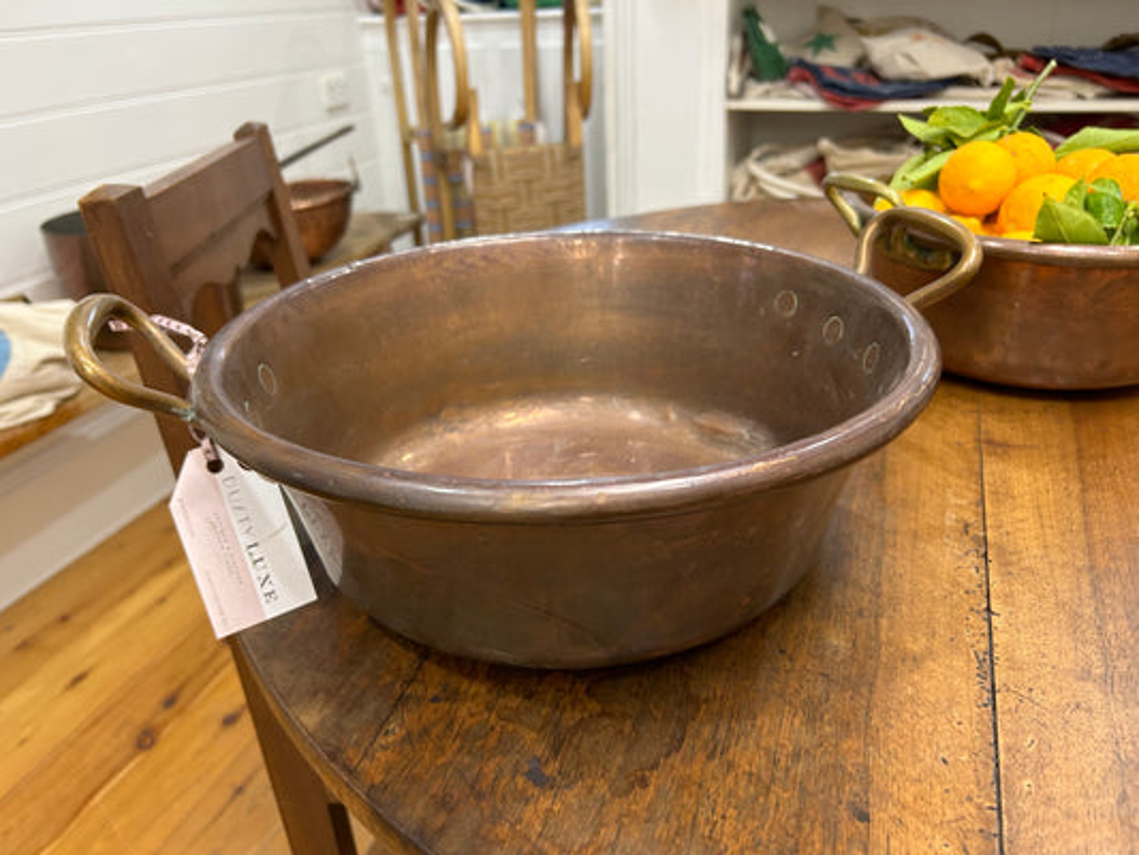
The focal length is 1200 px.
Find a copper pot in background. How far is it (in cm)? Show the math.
Location: (321, 212)
Endpoints: (317, 259), (323, 178)
Apparent span = √((323 − 317)² + (259 − 178)²) = 81 px
True span ≈ 12.9 cm
Depth = focal length × true span ÷ apparent span = 1200 × 12.9 ÷ 81 = 191.1 cm
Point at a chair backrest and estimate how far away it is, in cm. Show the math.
Location: (195, 244)
Endpoints: (139, 372), (255, 125)
Apparent span = √((255 − 139)² + (372 − 125)²) = 273 px
True span ≈ 21.3 cm
Depth = focal length × true span ÷ apparent span = 1200 × 21.3 ÷ 273 = 93.6 cm
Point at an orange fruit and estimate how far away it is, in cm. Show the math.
Location: (977, 178)
Endpoints: (945, 204), (1009, 154)
Apparent span = √((1009 − 945)² + (204 − 154)²) = 81 px
True span ≈ 5.6 cm
Depth = focal length × true span ÷ apparent span = 1200 × 5.6 ÷ 81 = 83.0 cm
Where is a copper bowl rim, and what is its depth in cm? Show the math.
Location: (565, 494)
Endpoints: (206, 430), (924, 405)
Apparent span = √((924 − 206)² + (430 − 405)²) = 718 px
True span ≈ 30.9 cm
Depth = focal length × true span ÷ apparent span = 1200 × 30.9 ÷ 718 = 51.6 cm
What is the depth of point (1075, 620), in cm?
64.8
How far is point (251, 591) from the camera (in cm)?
65.9
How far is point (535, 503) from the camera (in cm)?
50.0
